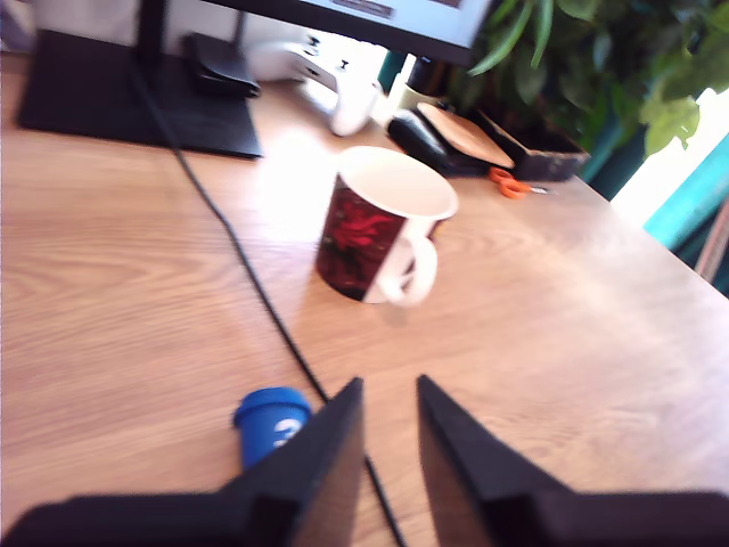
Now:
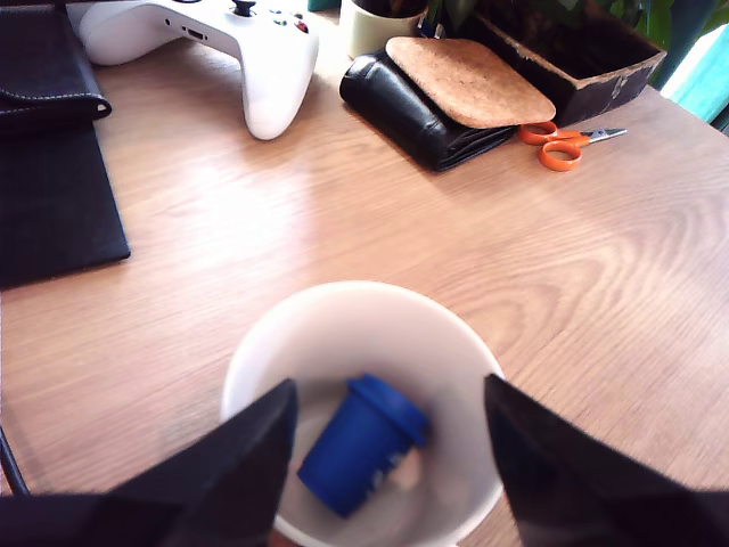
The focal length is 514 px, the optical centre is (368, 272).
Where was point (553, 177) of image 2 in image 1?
[505, 199]
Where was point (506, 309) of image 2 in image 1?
[462, 239]
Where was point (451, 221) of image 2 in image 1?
hidden
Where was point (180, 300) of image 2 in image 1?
[287, 183]
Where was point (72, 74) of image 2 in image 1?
[243, 72]
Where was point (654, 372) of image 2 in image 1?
[539, 286]
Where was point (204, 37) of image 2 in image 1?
[317, 74]
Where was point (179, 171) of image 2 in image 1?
[289, 135]
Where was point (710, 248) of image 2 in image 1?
[593, 255]
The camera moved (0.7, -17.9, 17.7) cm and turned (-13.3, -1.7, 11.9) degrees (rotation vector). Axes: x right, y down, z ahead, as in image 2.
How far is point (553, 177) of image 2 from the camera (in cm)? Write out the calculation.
Same point in image 1: (505, 199)
Lens distortion: small
With the camera's turn undone = (505, 199) rotated by (13.3, 1.7, -11.9) degrees = (499, 39)
Parallax in y = 39 − 177 = -138 px
Pixels from centre = 39 − 272 = -233 px
Depth = (focal length × move down − pixels from centre × move ahead) ÷ parallax = (514 × (-17.9) − (-233) × 17.7) ÷ (-138) = (-9200.6 − (-4124.1)) ÷ (-138) = -5076.5 ÷ (-138) = 36.8 cm
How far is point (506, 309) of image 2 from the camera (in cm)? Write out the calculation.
Same point in image 1: (462, 239)
Lens distortion: small
With the camera's turn undone = (462, 239) rotated by (13.3, 1.7, -11.9) degrees = (461, 94)
Parallax in y = 94 − 309 = -215 px
Pixels from centre = 94 − 272 = -178 px
Depth = (focal length × move down − pixels from centre × move ahead) ÷ parallax = (514 × (-17.9) − (-178) × 17.7) ÷ (-215) = (-9200.6 − (-3150.6)) ÷ (-215) = -6050 ÷ (-215) = 28.1 cm
